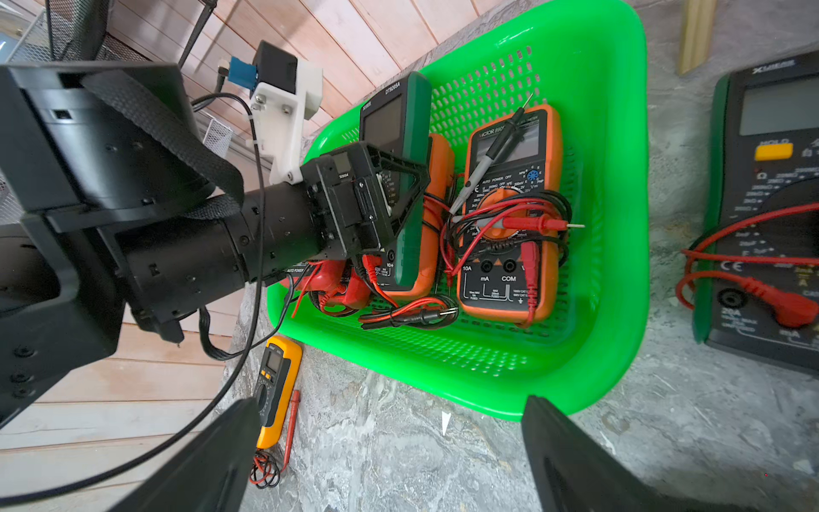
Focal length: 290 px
[request] Which side edge of the image, right or left, would the orange multimeter @ (283, 350) reach if pushed sideways along the longest route out?
[reply] right
[request] Advising a photographer using on-camera flash on two matching objects: which risks being overexposed, the green-edged multimeter @ (393, 126) or the orange multimeter @ (283, 350)?
[reply] the green-edged multimeter
[request] If this photo were flipped upside down, would the green-edged multimeter @ (393, 126) appear below the orange multimeter @ (283, 350)?
[reply] yes
